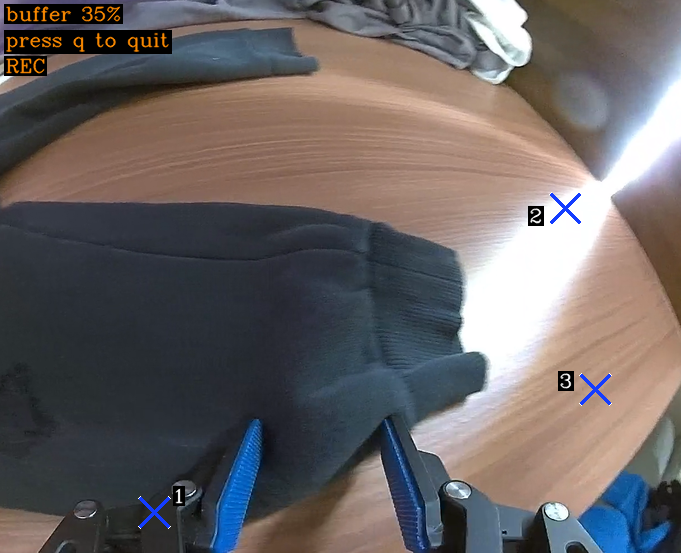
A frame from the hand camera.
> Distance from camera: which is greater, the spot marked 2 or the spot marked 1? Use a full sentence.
Of the spot marked 2 and the spot marked 1, the more remote from the camera is the spot marked 2.
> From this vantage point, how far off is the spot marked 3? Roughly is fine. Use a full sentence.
The range from the camera to the spot marked 3 is 17cm.
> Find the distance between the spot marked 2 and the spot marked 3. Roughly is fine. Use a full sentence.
The spot marked 2 and the spot marked 3 are 18cm apart.
